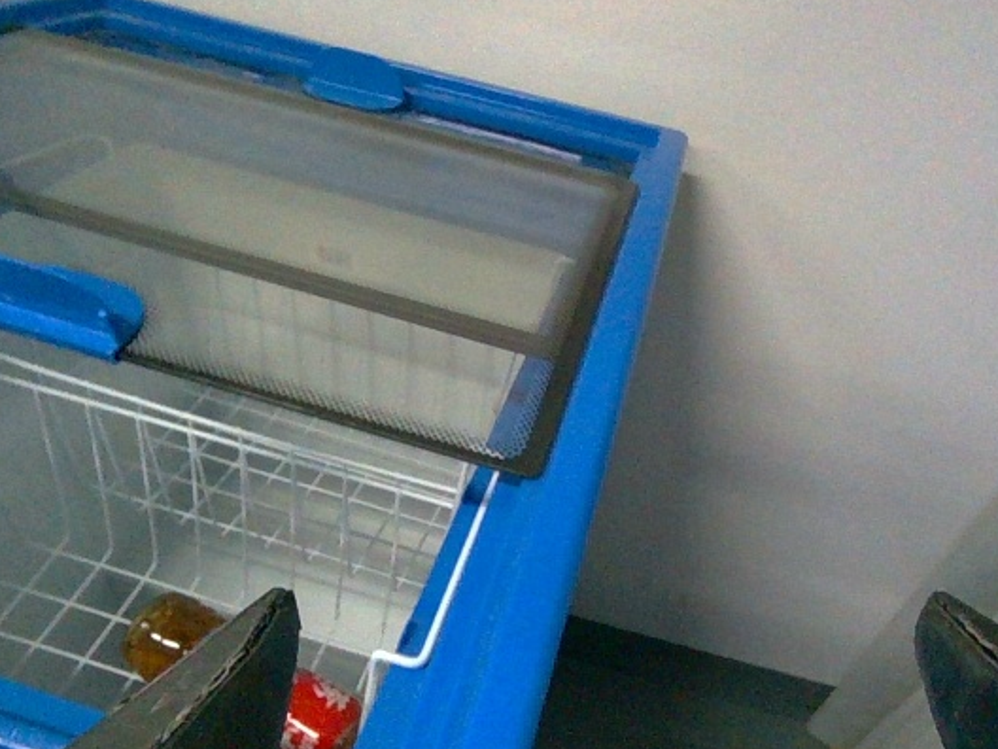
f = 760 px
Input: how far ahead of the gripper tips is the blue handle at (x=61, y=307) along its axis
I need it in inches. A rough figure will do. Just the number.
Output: 10
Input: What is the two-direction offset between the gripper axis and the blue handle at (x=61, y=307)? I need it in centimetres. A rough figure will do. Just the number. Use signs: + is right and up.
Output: (-23, -5)
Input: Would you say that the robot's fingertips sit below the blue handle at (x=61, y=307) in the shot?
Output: yes
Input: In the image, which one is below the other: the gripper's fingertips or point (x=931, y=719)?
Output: point (x=931, y=719)
